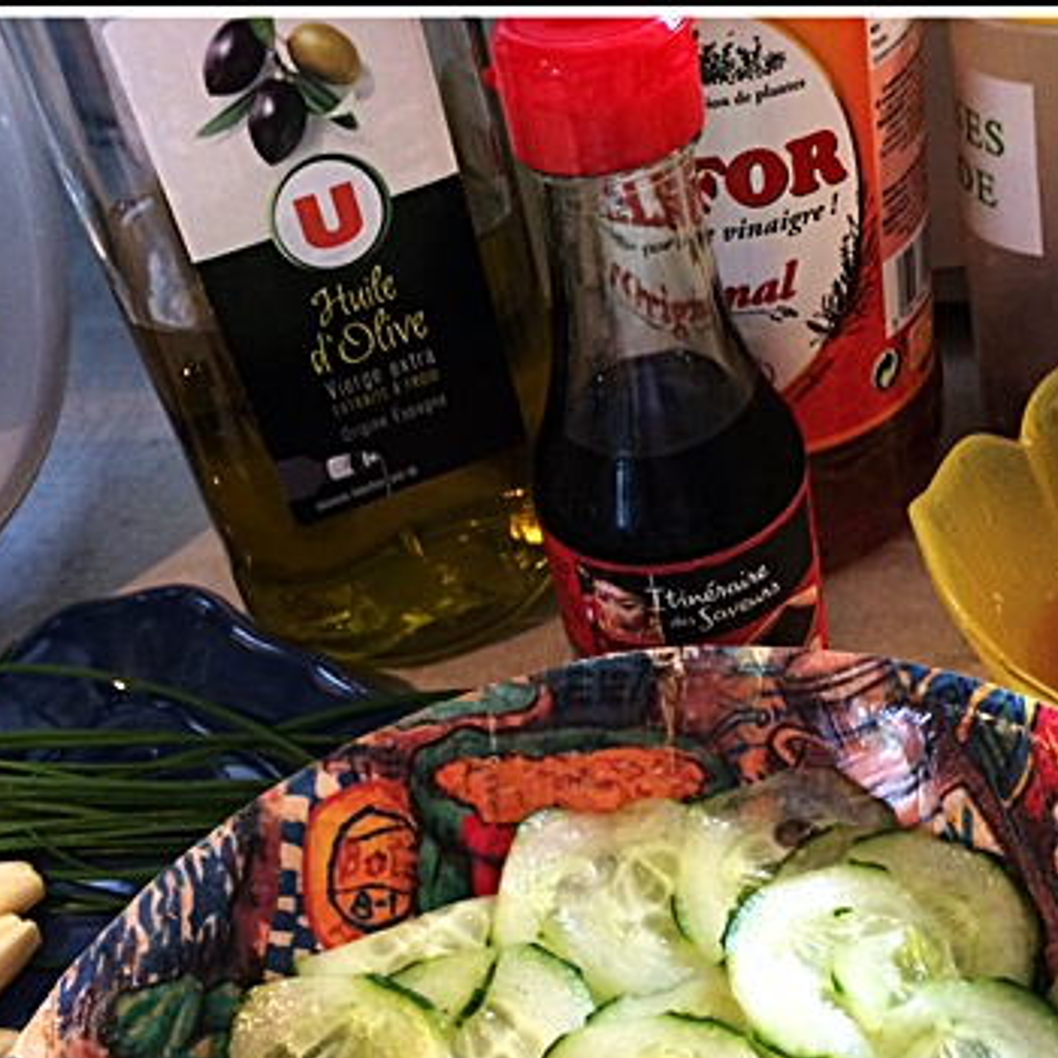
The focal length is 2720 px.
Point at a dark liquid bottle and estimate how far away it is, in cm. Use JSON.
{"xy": [651, 364], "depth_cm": 50.7}
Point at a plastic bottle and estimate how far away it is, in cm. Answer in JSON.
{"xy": [324, 306], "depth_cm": 53.2}
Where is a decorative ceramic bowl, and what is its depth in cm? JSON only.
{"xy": [609, 748], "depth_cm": 49.3}
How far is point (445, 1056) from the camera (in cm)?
46.2
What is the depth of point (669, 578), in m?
0.500
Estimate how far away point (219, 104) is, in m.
0.502
